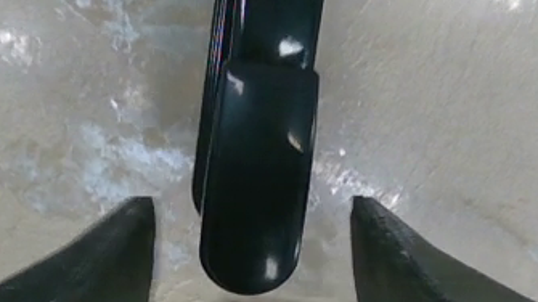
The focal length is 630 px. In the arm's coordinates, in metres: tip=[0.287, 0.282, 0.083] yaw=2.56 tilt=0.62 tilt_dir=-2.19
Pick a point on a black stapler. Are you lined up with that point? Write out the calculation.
Black stapler: at (270, 31)
Going straight down, the gripper lands at: (250, 180)
Offset right in the image ≈ 0.005 m
Offset up in the image ≈ 0.040 m
Image right, in the arm's axes = (cos(yaw), sin(yaw)) = (cos(2.56), sin(2.56)) = (-0.836, 0.549)
Image up, in the arm's axes = (-sin(yaw), cos(yaw)) = (-0.549, -0.836)
Move = offset right × image right + offset up × image up = 0.005 × (-0.836, 0.549) + 0.040 × (-0.549, -0.836) = (-0.026, -0.031) m
Target = tip + move = (0.287, 0.282) + (-0.026, -0.031) = (0.261, 0.251) m
Distance to move = √((-0.026)² + (-0.031)²) = 0.040 m
Lined up (within 0.02 m)? 0.040 ≥ 0.02, so no
